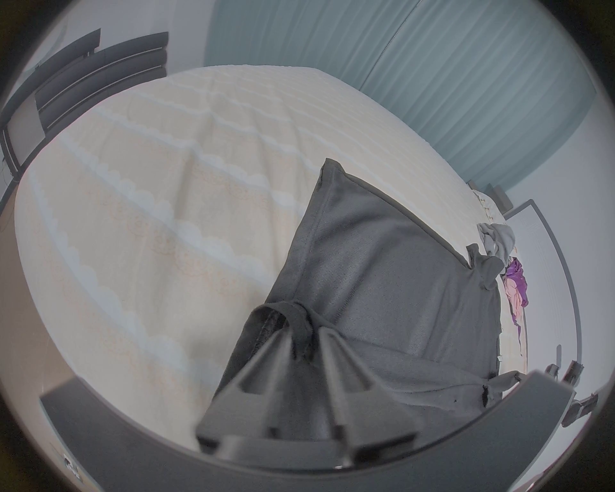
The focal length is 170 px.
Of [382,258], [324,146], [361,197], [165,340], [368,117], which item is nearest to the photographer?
[165,340]

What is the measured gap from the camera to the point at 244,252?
0.399 feet

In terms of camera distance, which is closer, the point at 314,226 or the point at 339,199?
the point at 314,226

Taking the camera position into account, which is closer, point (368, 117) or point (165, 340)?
point (165, 340)

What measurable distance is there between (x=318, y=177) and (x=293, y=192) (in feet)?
0.15

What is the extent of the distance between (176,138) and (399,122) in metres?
1.10

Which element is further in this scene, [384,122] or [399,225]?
[384,122]

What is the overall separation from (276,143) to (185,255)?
17.0cm

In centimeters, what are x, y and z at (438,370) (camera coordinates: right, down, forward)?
(14.7, 13.9, 12.8)

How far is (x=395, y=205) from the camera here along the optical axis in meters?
0.22

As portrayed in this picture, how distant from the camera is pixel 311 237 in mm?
144

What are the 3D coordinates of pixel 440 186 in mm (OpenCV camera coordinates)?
(431, -192, 431)

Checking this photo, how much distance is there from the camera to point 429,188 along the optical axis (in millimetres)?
360

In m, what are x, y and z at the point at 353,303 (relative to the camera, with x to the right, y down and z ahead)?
(0.038, 0.048, 0.132)

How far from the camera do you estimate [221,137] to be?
0.16 meters

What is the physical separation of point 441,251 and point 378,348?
8.48 inches

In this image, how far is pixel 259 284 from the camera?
0.12m

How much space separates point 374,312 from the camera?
137mm

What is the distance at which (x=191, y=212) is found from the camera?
0.381 ft

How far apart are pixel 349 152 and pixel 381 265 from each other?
0.20m

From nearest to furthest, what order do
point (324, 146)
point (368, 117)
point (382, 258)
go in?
1. point (382, 258)
2. point (324, 146)
3. point (368, 117)

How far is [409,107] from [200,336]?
1682 mm

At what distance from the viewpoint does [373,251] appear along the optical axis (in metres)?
0.17
